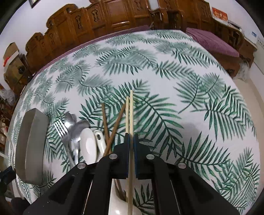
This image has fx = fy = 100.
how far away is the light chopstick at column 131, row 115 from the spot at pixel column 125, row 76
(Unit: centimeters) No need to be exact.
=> 13 cm
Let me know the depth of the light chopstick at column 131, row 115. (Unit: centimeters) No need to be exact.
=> 15 cm
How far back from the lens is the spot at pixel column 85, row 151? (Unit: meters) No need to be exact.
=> 0.15 m
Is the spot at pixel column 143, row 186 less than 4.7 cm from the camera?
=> no
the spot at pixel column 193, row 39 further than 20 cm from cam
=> yes
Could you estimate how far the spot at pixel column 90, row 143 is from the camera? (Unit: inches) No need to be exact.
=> 6 in
